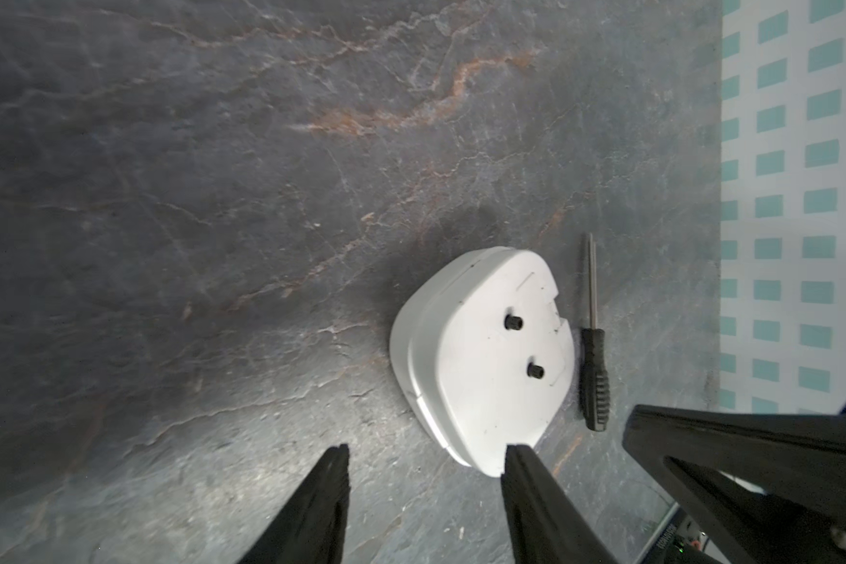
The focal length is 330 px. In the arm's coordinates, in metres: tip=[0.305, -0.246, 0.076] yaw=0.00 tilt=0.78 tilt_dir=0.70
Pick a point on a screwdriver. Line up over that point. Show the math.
Screwdriver: pixel (594, 379)
Spot straight below the gripper: (338, 405)
Error right in the picture ≈ 0.201 m
Error up in the picture ≈ -0.020 m (as if seen from straight overhead; perspective puts the point's pixel above the landing spot)
Picture right, in the arm's axes = (cos(yaw), sin(yaw)) = (cos(0.00), sin(0.00)) = (1.000, 0.000)
Picture up, in the arm's axes = (-sin(yaw), cos(yaw)) = (0.000, 1.000)
Move = error right · picture right + error up · picture up = 0.201 · (1.000, 0.000) + (-0.020) · (0.000, 1.000) = (0.201, -0.020) m
Goal = tip + move = (0.305, -0.246) + (0.201, -0.020) = (0.506, -0.266) m
Length of the move = √(0.201² + (-0.020)²) = 0.202 m
Lined up to begin with (within 0.02 m)? 0.202 ≥ 0.02, so no
